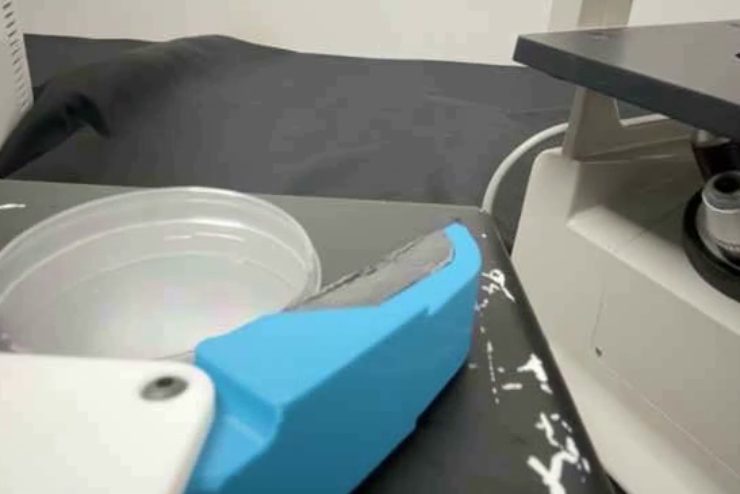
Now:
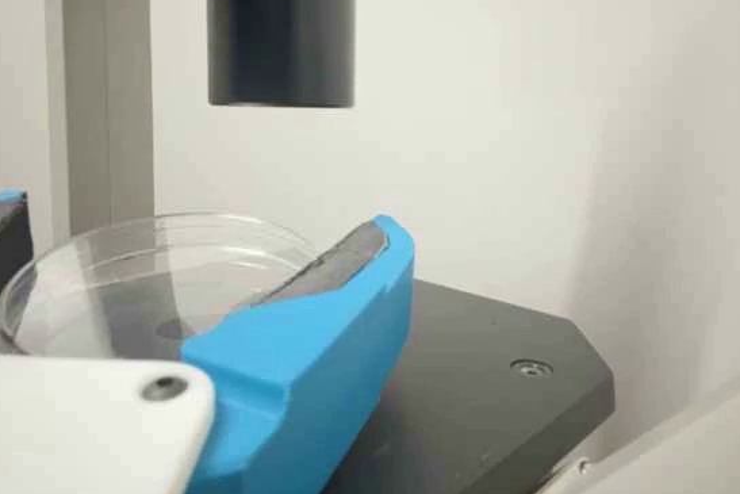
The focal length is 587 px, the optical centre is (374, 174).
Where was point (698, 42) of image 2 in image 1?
out of view
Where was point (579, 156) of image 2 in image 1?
out of view
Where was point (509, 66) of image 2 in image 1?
out of view
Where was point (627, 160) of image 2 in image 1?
out of view
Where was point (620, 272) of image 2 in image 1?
out of view
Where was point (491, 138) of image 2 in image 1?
out of view
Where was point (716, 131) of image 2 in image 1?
out of view
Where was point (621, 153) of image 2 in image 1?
out of view
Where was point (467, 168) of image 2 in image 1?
out of view
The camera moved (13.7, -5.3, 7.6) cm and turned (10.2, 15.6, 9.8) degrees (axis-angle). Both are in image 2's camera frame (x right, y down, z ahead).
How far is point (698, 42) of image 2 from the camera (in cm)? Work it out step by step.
Match in image 1: out of view, so can't triangulate
Depth by eye ≈ 38.7 cm
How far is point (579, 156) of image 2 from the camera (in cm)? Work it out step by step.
Match in image 1: out of view, so can't triangulate
Depth by eye ≈ 44.1 cm
